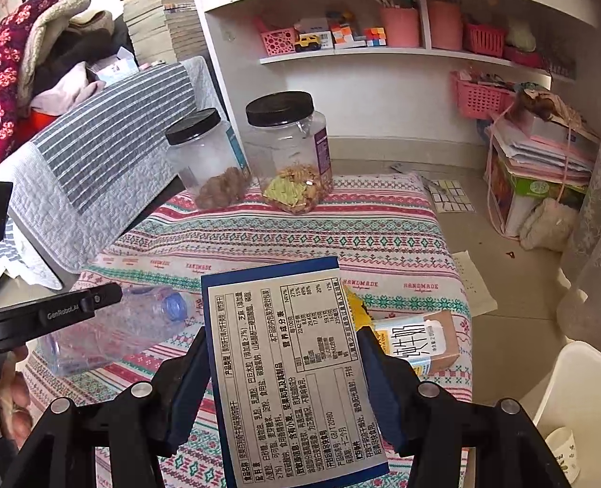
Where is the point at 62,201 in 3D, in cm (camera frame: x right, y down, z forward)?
(-48.2, -9.6, 44.8)

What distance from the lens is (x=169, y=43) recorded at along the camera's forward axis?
64.9cm

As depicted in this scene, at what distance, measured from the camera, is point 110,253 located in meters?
0.47

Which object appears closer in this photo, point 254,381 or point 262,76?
point 254,381

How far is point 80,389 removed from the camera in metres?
0.26

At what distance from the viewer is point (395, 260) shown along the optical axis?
34.4cm

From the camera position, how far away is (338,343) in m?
0.10

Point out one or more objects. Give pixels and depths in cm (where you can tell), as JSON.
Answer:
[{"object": "printed white label", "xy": [287, 379], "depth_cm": 9.3}, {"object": "white bin", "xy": [591, 426]}, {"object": "small milk carton", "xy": [423, 341], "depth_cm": 22.9}]

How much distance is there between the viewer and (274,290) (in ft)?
0.36

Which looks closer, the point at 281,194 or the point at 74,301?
the point at 74,301

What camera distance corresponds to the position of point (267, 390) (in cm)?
9.1

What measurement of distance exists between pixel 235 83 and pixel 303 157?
0.41m

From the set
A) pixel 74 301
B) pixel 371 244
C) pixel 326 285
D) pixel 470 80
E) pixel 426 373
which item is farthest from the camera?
pixel 470 80

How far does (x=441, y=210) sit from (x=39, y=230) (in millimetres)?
1000

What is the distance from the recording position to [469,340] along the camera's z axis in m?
0.26

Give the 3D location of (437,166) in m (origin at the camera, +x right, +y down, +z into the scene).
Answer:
(0.503, -0.290, 0.969)

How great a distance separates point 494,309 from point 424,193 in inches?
12.85

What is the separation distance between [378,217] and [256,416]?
35.3 cm
